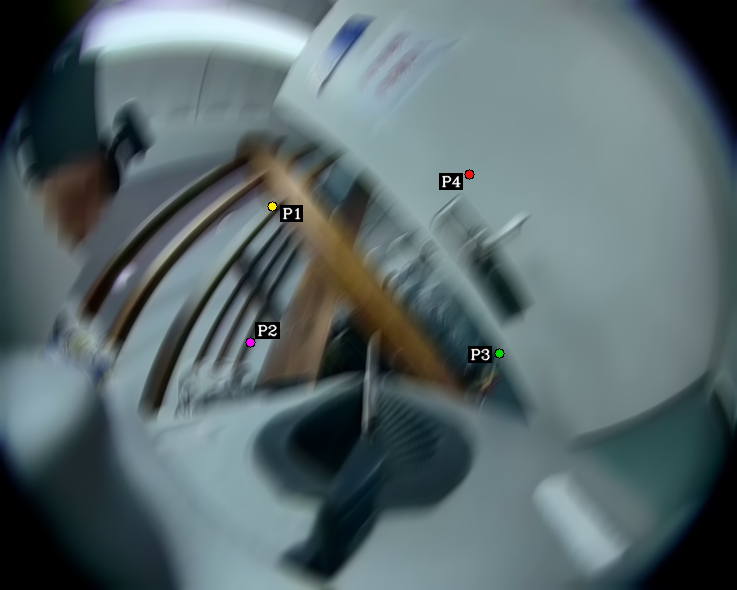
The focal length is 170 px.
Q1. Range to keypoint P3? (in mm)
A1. 1228

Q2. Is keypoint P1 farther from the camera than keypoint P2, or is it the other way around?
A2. keypoint P2

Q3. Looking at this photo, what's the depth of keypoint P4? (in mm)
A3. 317

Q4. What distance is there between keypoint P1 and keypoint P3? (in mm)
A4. 1866

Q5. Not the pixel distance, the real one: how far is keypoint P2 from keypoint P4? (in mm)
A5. 2120

